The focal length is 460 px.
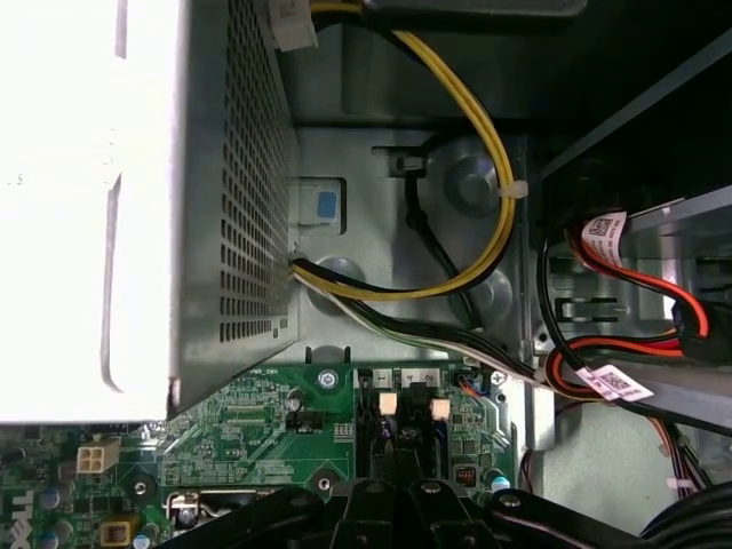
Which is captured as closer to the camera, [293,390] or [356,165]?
[293,390]

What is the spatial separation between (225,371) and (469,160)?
173 mm

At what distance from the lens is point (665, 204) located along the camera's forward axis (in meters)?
0.13

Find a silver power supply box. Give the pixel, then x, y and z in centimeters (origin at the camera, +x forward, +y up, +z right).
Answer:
(217,196), at (7.0, 1.3, -2.3)

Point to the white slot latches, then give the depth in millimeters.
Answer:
(387,402), 175 millimeters

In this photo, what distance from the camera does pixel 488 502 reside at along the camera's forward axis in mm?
110

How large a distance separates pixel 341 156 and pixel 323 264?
5.2 cm

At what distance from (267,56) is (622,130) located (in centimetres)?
11.5

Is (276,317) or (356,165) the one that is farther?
(356,165)

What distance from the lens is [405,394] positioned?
19.0 centimetres

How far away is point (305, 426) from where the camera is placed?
0.19 m

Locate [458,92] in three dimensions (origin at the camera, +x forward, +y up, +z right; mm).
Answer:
(127, 53, 26)

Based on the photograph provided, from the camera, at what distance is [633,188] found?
140 mm

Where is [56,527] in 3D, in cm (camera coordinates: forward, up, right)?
(18.1, -10.0, -12.4)

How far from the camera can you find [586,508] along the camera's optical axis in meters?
0.21

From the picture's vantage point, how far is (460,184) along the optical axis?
8.42 inches

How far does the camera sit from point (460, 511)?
9.9 cm

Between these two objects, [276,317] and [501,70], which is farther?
[501,70]

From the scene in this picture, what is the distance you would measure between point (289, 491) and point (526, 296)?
0.14 meters
